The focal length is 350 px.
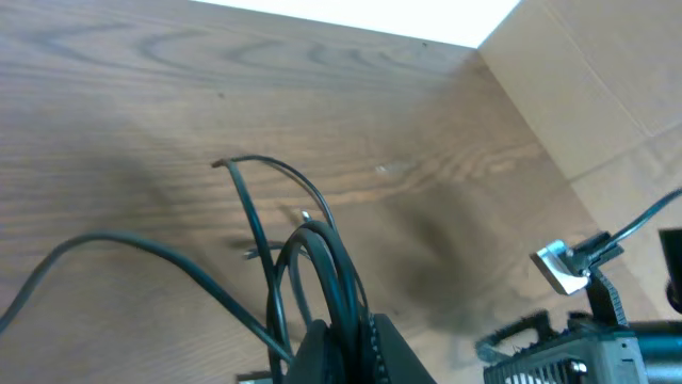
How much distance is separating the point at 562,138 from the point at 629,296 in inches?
12.55

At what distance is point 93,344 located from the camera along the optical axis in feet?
0.820

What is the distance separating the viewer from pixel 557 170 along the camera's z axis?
75.9cm

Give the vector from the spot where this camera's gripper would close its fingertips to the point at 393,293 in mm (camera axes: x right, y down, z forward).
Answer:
(58, 83, 306)

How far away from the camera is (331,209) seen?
1.348ft

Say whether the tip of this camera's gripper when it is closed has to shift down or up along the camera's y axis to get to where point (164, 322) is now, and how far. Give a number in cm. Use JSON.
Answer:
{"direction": "down", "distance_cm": 7.1}

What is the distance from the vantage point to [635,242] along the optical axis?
0.615 meters

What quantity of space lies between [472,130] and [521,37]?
0.274 m

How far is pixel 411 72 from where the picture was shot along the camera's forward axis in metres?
0.645

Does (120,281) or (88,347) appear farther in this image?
(120,281)

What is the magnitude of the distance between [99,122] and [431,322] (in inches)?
16.06

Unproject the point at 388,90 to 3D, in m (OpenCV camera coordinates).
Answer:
(0.074, -0.172, 0.580)

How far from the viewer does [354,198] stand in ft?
1.429

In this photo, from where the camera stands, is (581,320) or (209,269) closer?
(581,320)

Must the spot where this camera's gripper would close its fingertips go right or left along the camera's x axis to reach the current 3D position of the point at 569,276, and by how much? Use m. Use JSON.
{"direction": "right", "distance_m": 0.181}

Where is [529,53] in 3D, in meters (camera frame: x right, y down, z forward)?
(0.399, -0.300, 0.740)

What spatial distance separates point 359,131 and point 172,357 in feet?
1.153

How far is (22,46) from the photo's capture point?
31.8 cm

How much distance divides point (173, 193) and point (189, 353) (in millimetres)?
143

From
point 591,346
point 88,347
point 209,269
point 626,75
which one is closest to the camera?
point 591,346

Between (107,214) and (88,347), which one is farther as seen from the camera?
(107,214)

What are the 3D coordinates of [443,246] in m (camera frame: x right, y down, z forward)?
(0.137, 0.074, 0.476)

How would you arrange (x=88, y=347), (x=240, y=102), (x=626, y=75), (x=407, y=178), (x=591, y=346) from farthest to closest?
1. (x=626, y=75)
2. (x=407, y=178)
3. (x=240, y=102)
4. (x=88, y=347)
5. (x=591, y=346)

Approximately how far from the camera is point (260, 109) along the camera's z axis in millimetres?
425

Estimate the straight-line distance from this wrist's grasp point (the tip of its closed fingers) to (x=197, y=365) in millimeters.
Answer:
239

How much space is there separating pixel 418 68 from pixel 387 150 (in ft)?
0.816

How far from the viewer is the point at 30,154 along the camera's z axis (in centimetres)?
28.3
